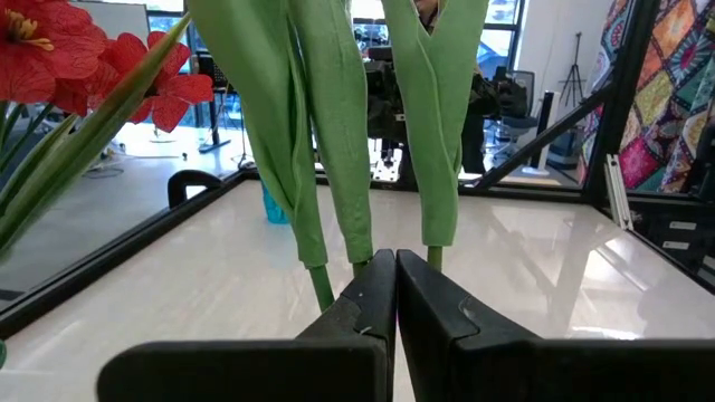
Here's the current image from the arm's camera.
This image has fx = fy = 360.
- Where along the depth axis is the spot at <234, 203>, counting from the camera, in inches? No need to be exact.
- The spot at <234, 203> has a depth from the camera of 26 inches.
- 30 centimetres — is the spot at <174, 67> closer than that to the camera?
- Yep
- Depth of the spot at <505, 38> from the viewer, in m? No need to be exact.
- Relative to the camera, the spot at <505, 38> sits at a depth of 4.68 metres.
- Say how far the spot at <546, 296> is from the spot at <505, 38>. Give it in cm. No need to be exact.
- The Euclidean distance from the spot at <546, 296> to the spot at <505, 38> measures 511 centimetres.
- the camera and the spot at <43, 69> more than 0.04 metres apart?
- Yep
